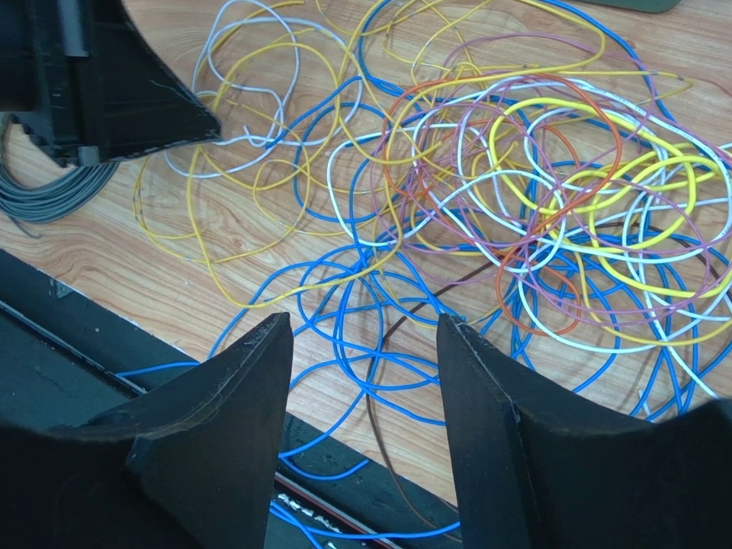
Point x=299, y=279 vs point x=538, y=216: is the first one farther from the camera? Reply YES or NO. YES.
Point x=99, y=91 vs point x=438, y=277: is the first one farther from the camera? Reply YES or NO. NO.
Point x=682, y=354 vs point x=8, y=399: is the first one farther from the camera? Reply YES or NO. NO.
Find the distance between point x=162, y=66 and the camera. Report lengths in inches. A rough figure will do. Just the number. 10
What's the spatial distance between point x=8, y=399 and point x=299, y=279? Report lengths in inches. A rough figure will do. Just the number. 8
